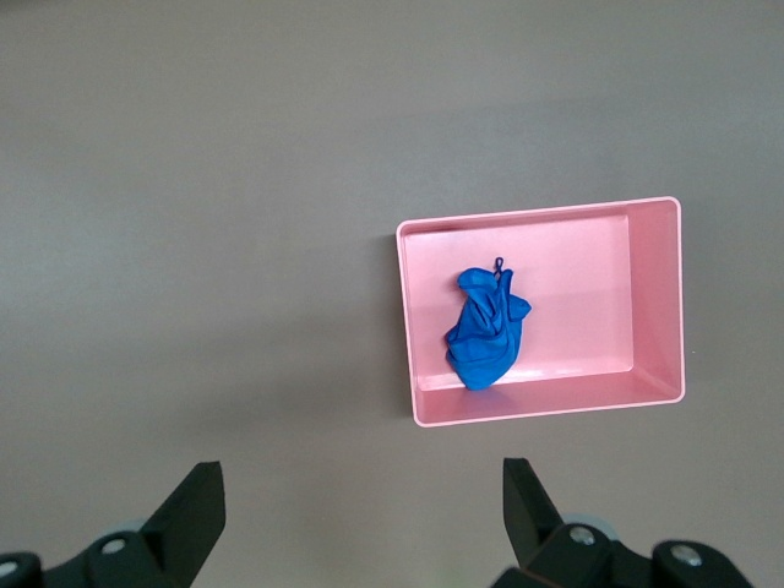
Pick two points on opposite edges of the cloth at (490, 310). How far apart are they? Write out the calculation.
Actual span ≈ 18.0 cm
Opposite edges: (474, 390), (501, 259)
Span in pixels = √((501 - 474)² + (390 - 259)²) = 134 px
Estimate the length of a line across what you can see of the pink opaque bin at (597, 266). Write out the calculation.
Actual span ≈ 33.6 cm
Opposite edges: (406, 324), (681, 299)
Span in pixels = √((681 - 406)² + (324 - 299)²) = 276 px
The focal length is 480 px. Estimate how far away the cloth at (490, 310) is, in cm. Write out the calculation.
Depth = focal length · actual span / span in pixels = 480 · 18.0 / 134 = 64.5 cm
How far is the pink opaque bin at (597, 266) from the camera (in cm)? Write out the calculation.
Depth = focal length · actual span / span in pixels = 480 · 33.6 / 276 = 58.4 cm
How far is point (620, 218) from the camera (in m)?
0.625
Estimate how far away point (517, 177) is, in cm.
62.0
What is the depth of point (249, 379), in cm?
65.3
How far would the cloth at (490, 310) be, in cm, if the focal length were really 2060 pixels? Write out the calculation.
Depth = focal length · actual span / span in pixels = 2060 · 18.0 / 134 = 276.7 cm
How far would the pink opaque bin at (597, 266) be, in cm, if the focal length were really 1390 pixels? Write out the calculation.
Depth = focal length · actual span / span in pixels = 1390 · 33.6 / 276 = 169.2 cm
